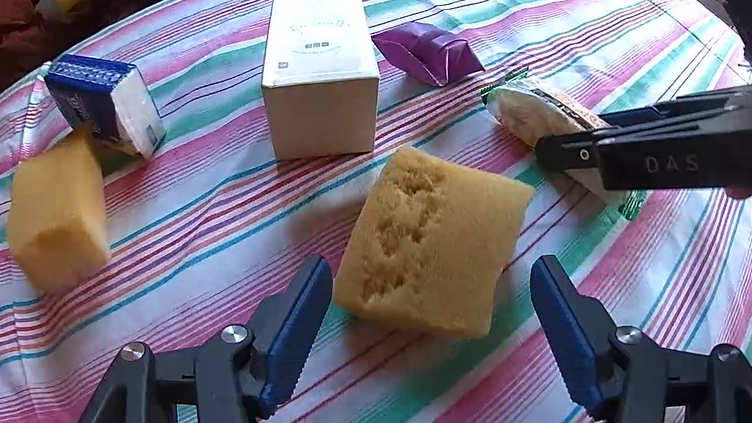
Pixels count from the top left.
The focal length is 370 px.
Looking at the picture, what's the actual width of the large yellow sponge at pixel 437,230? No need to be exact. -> Roughly 6 cm.
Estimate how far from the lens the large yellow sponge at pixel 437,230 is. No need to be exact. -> Roughly 14 cm.
